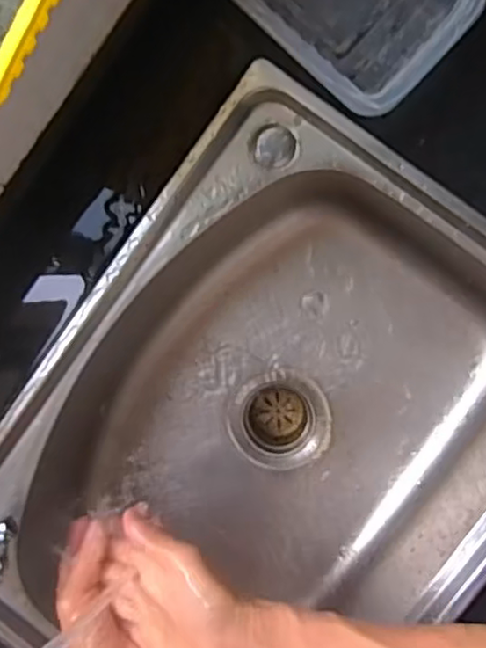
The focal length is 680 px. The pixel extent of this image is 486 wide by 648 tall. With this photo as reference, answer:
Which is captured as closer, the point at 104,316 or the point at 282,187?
the point at 104,316

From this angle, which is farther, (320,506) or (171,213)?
(320,506)

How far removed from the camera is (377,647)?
416mm

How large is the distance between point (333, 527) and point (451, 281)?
29.8 centimetres

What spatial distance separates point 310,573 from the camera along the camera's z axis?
2.490 feet

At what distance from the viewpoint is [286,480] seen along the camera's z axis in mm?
766

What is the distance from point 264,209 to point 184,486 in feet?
1.076

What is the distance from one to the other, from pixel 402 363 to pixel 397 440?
8.5 cm

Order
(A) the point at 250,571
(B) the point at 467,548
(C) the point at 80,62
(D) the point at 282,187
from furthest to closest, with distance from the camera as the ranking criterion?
(A) the point at 250,571
(D) the point at 282,187
(B) the point at 467,548
(C) the point at 80,62

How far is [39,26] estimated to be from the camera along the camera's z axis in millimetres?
413

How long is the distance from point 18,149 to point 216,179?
0.537ft

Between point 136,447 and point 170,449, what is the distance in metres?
0.038

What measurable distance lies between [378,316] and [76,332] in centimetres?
33.0

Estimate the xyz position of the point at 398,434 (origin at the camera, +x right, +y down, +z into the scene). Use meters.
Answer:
(0.172, 0.122, 0.750)

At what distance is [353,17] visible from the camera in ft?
1.821

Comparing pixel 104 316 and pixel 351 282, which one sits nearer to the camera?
pixel 104 316

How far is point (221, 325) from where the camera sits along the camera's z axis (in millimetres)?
762

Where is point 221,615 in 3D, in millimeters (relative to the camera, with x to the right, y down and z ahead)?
(-14, 195, 458)

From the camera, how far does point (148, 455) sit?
0.780 meters

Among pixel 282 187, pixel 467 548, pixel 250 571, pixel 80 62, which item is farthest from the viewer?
pixel 250 571

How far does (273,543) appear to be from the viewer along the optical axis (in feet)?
2.531

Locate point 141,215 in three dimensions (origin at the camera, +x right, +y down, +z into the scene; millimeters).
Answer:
(-88, -94, 588)

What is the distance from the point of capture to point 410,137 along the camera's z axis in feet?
1.822
